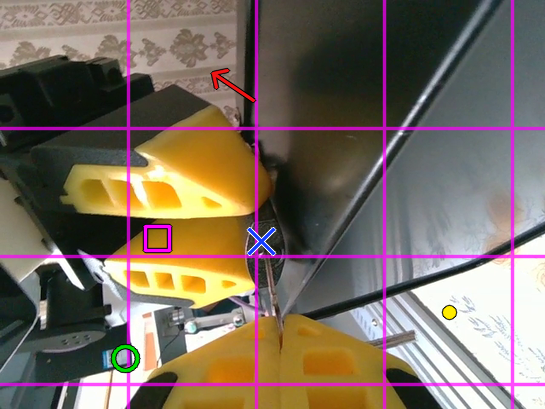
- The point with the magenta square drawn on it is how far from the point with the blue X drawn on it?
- 54 mm
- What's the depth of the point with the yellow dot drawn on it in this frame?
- 310 mm
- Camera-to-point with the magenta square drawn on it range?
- 137 mm
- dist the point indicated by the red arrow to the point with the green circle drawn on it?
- 807 mm
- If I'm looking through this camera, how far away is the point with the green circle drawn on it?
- 933 mm
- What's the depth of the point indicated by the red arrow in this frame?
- 674 mm
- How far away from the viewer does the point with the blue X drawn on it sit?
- 105 mm
